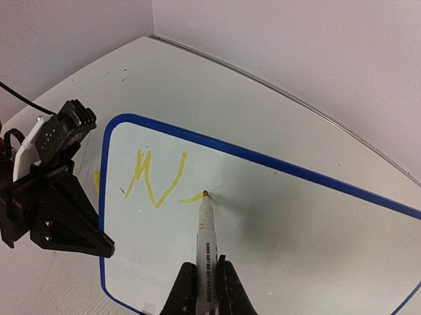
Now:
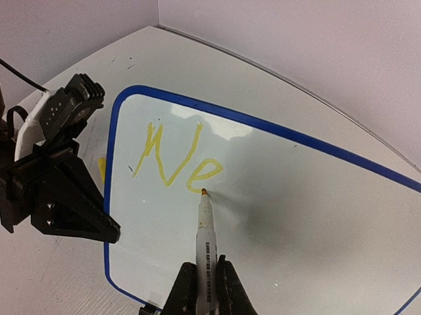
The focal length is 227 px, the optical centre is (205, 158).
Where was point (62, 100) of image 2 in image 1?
[55, 126]
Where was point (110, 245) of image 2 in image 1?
[105, 259]
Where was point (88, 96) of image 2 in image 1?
[80, 123]
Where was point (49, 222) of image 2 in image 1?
[47, 238]
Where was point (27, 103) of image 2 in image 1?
[24, 114]
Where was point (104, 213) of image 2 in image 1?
[99, 230]
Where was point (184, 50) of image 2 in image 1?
[178, 62]
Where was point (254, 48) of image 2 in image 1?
[247, 58]
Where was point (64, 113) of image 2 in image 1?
[58, 139]
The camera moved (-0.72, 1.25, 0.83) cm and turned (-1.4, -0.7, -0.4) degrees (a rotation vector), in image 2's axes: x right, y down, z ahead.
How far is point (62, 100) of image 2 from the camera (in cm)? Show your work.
Same point in image 1: (55, 126)
Lens distortion: too large to triangulate
Depth ≈ 12.7 cm
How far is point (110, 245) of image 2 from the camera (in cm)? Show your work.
Same point in image 1: (105, 259)
Lens distortion: too large to triangulate
Depth ≈ 18.4 cm
